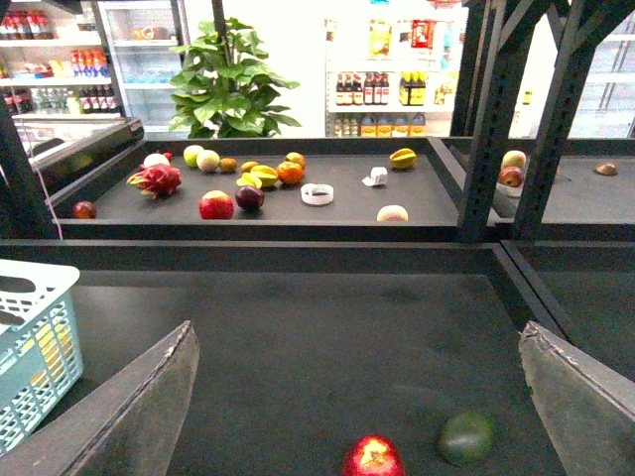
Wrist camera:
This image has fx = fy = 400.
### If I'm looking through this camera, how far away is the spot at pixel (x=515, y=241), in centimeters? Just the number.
88.2

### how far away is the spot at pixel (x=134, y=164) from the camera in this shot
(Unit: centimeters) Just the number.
148.2

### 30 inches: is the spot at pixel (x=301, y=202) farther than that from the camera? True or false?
True

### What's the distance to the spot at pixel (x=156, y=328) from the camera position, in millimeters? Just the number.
742

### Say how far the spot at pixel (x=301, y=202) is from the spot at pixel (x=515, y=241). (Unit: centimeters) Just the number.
59.5

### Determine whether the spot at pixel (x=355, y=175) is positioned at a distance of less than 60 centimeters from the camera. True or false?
False

